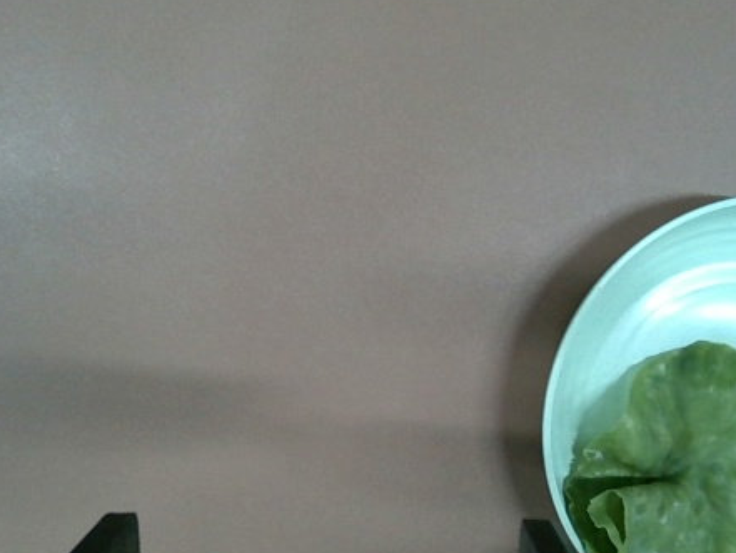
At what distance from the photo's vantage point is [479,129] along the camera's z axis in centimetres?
28.8

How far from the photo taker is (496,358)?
295 millimetres

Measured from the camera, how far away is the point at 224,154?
0.917 feet

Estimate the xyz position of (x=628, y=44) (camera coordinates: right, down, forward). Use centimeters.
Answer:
(11.6, -10.3, 29.1)

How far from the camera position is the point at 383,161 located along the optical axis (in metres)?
0.285

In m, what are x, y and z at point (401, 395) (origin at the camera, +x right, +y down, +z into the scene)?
(0.015, 0.054, 0.292)

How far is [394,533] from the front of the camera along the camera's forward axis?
11.64 inches

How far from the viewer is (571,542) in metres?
0.297

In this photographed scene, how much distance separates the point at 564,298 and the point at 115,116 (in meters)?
0.212

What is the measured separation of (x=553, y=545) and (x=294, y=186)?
19.3 centimetres

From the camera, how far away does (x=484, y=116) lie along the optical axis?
288mm

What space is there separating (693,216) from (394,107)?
5.27 inches

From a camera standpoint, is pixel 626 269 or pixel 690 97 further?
pixel 690 97

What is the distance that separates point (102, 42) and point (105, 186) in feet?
0.194

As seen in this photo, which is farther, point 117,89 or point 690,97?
point 690,97

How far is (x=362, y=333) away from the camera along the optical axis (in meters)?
0.289

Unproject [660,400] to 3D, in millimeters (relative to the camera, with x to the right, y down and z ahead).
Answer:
(132, 56, 290)

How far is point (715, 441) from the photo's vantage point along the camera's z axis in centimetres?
29.1

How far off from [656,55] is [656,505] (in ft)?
0.659

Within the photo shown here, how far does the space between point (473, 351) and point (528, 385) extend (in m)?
0.031
